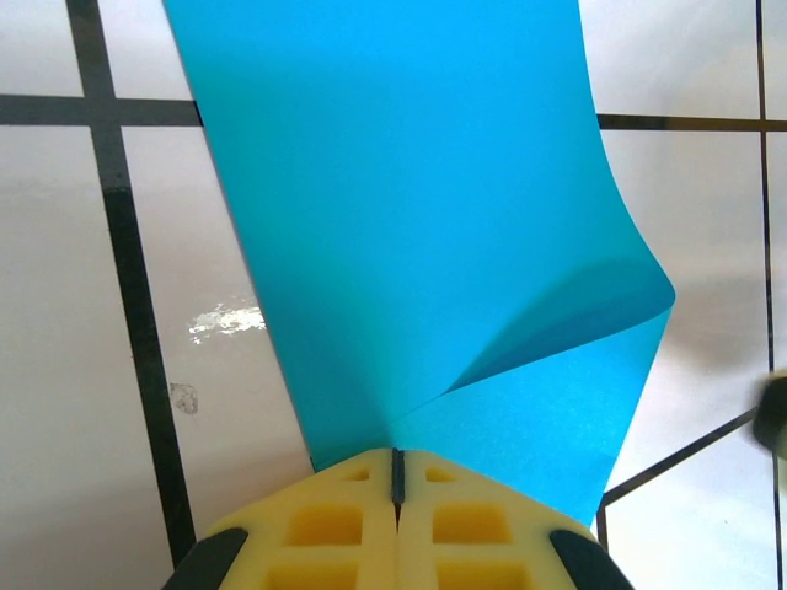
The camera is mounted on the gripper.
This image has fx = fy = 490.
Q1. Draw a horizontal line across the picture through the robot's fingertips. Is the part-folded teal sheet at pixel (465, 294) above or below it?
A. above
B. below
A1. A

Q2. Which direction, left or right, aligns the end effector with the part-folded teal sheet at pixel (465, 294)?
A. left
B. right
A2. B

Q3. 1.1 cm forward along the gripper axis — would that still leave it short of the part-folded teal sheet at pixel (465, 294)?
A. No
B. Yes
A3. B

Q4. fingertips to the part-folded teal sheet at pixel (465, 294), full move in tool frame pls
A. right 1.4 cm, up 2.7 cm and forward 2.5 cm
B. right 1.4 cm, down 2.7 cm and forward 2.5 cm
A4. A

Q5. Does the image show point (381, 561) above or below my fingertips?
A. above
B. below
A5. B

